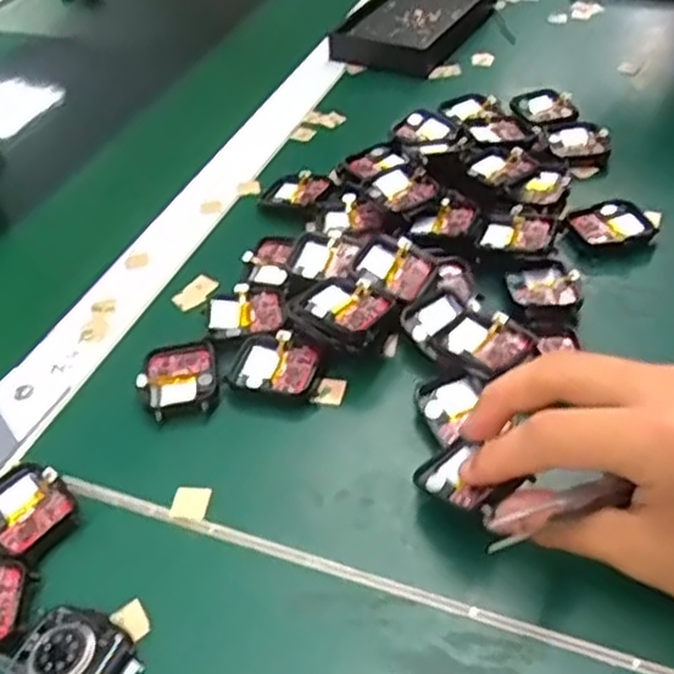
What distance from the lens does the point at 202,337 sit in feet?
1.345

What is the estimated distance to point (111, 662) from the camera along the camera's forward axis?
0.280 m

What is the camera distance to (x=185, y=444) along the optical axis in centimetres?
37.4

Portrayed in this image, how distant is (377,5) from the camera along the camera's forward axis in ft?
2.401

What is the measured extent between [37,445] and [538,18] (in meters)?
0.556

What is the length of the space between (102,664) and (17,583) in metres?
0.060

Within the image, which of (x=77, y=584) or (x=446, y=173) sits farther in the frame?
(x=446, y=173)

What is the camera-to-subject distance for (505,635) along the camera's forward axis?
29.0 centimetres

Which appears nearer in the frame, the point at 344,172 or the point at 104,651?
the point at 104,651

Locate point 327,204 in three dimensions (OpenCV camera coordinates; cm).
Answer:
(-0.6, -8.4, 49.7)

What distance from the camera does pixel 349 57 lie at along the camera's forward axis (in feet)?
2.119

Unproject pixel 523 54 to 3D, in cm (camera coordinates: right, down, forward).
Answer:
(15.7, -23.8, 66.7)

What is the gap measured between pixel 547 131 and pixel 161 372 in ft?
1.036

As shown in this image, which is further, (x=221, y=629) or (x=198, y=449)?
(x=198, y=449)

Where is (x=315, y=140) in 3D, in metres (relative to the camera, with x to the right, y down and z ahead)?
(-0.016, -0.142, 0.575)

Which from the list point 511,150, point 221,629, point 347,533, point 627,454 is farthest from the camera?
point 511,150

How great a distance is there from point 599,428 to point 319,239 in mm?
224

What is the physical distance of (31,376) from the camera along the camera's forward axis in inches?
16.32

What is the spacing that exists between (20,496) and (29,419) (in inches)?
2.06

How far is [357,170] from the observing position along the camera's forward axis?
50.1 centimetres

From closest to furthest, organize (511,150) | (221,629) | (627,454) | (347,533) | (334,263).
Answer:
1. (627,454)
2. (221,629)
3. (347,533)
4. (334,263)
5. (511,150)

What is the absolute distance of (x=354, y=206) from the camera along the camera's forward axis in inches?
19.19

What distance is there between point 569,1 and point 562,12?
0.022 metres
